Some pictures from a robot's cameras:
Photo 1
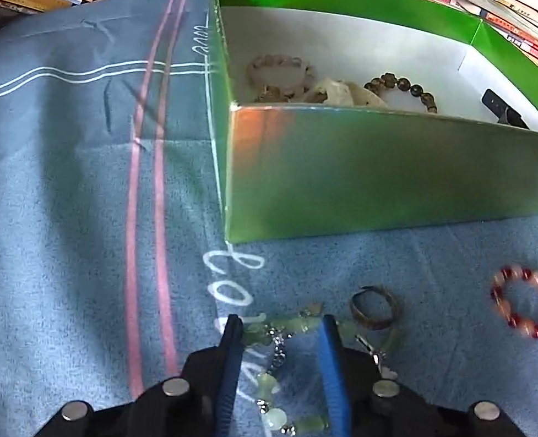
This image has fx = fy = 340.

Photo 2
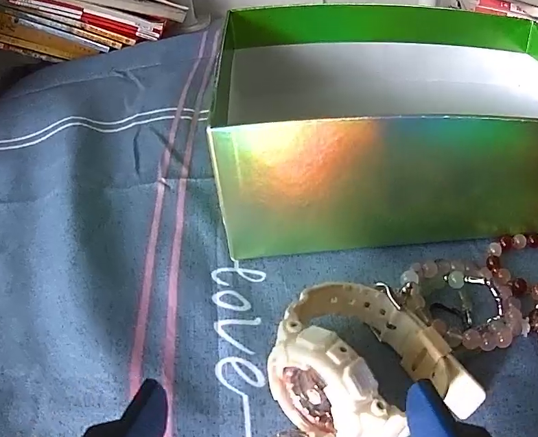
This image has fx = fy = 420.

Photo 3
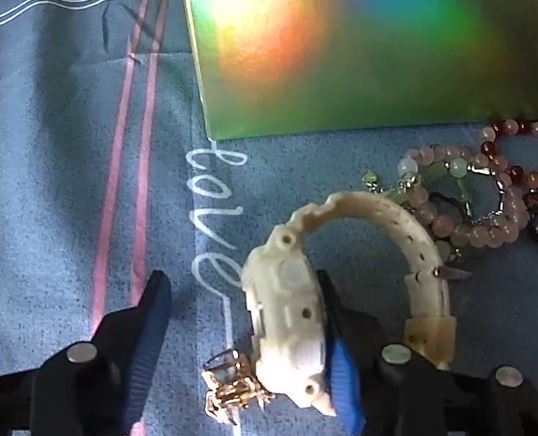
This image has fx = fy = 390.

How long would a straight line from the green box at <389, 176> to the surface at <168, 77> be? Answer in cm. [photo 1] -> about 18.1 centimetres
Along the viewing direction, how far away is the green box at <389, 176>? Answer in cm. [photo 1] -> about 12.7 centimetres
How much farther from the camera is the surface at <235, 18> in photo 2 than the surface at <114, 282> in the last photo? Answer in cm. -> 17.5 centimetres
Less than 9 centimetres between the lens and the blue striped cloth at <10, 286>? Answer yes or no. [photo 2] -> no
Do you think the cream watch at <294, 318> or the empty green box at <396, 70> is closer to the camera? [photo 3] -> the cream watch
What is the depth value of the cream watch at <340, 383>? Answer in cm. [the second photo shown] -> about 11.4 centimetres
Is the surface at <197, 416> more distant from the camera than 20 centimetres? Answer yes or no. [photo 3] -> no
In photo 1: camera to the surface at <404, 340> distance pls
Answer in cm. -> about 13.2 centimetres
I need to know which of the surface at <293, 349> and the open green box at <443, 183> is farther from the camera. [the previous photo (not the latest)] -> the open green box at <443, 183>
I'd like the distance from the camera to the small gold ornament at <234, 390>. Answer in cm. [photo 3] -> about 11.1 centimetres
